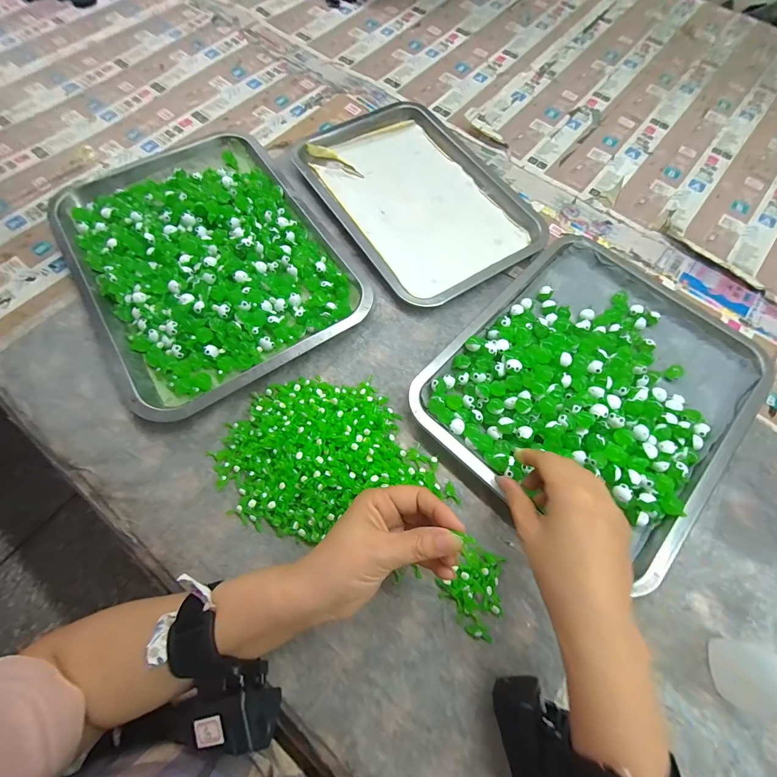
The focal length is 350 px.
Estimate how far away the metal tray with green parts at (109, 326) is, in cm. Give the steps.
Endpoints: (120, 400), (355, 271)
Real size ≈ 30.9 cm
Apparent size = √((355 − 120)² + (400 − 271)²) = 268 px
Depth = focal length × real size / apparent size = 350 × 30.9 / 268 = 40.4 cm
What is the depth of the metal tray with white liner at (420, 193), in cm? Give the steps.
Endpoints: (358, 116), (486, 279)
Real size ≈ 26.9 cm
Apparent size = √((486 − 358)² + (279 − 116)²) = 207 px
Depth = focal length × real size / apparent size = 350 × 26.9 / 207 = 45.5 cm
